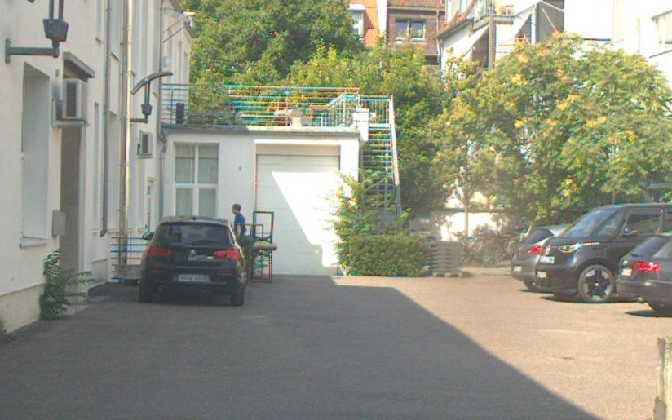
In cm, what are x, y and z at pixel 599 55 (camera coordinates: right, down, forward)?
(914, -508, 4550)

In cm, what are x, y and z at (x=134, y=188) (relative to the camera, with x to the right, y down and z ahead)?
(-485, -49, 3171)

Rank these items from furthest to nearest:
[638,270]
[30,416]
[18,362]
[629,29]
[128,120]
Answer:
[629,29], [128,120], [638,270], [18,362], [30,416]

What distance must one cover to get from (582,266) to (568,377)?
13045 millimetres

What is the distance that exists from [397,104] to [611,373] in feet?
118

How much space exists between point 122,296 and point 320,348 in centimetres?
914

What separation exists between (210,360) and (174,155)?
81.9 feet

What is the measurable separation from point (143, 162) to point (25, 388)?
24.2m

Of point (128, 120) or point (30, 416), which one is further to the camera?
point (128, 120)

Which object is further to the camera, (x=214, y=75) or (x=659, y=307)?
(x=214, y=75)

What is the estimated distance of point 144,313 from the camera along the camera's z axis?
1969cm

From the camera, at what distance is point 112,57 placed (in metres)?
27.8

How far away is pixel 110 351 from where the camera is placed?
1388 centimetres

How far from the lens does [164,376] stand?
38.9 feet

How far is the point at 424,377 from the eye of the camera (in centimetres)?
1254

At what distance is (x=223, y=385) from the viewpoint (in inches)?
440

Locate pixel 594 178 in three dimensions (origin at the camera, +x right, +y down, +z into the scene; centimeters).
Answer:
(822, -97, 4182)

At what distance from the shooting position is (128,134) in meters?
29.0

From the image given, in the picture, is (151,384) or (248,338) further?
(248,338)

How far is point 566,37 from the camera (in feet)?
149

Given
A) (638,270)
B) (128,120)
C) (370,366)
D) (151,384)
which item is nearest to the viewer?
(151,384)

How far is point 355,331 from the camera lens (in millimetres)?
18268

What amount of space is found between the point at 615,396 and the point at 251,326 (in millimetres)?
8058
